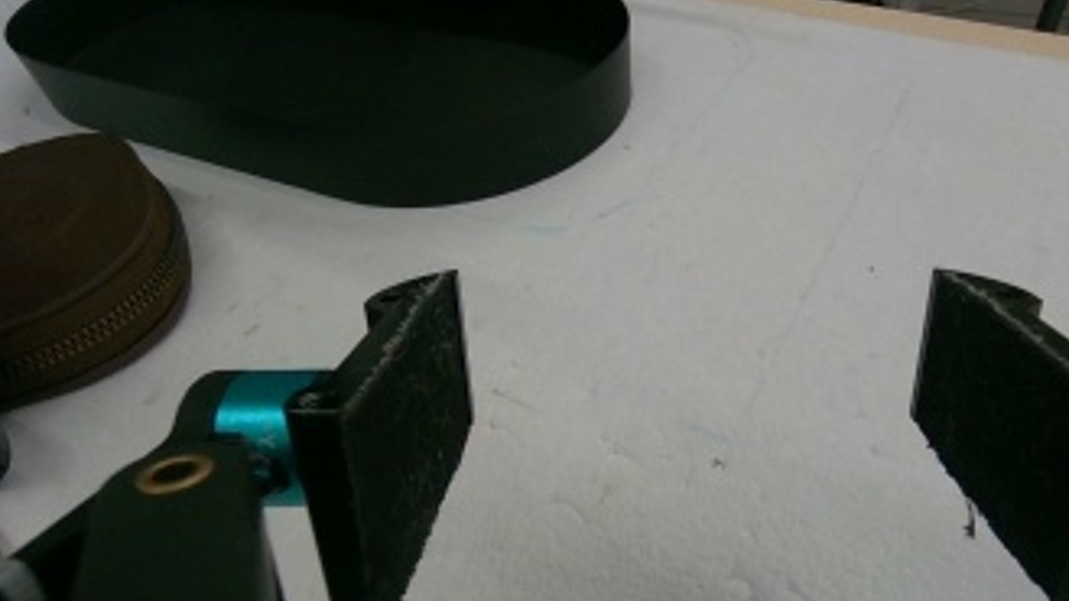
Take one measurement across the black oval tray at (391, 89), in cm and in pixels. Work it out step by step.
Real span ≈ 24.9 cm
Edge pixels: (40, 86), (628, 86)
Span in pixels = 628 − 40 = 588 px
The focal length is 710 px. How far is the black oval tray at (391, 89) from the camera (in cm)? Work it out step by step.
Distance from the camera = focal length × real span / span in pixels = 710 × 24.9 / 588 = 30.1 cm
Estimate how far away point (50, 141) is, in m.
0.248
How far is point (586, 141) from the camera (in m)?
0.265
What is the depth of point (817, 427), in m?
0.180
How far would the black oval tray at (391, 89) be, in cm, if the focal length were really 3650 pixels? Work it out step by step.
Distance from the camera = focal length × real span / span in pixels = 3650 × 24.9 / 588 = 154.6 cm
